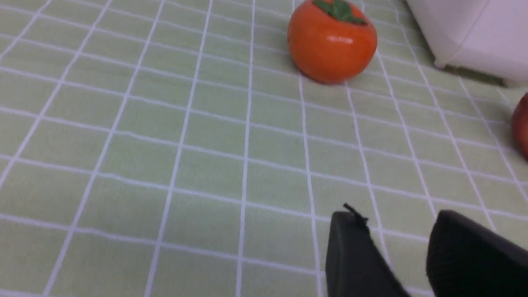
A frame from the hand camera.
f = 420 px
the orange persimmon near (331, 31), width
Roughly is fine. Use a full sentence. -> The real width of the orange persimmon near (331, 31) is roughly 0.08 m.
